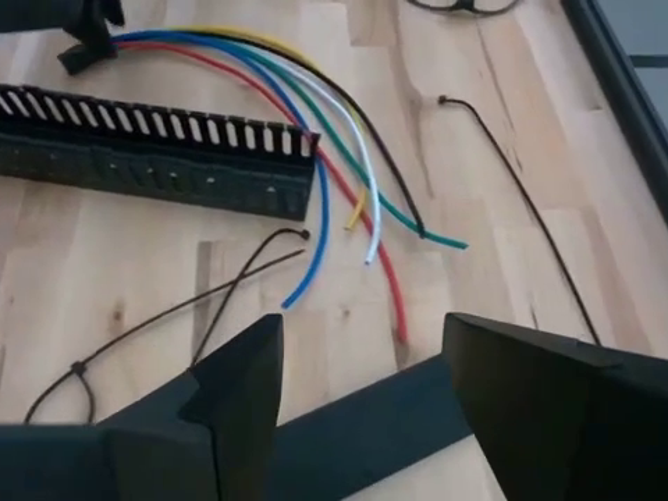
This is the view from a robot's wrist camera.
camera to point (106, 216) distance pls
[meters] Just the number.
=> 0.329
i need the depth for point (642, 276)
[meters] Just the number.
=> 0.336
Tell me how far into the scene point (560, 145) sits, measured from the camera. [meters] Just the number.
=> 0.389
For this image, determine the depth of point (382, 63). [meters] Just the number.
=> 0.422
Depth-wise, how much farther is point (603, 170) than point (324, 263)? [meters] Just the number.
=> 0.055
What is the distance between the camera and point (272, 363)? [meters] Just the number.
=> 0.087
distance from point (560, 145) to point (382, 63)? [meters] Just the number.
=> 0.174
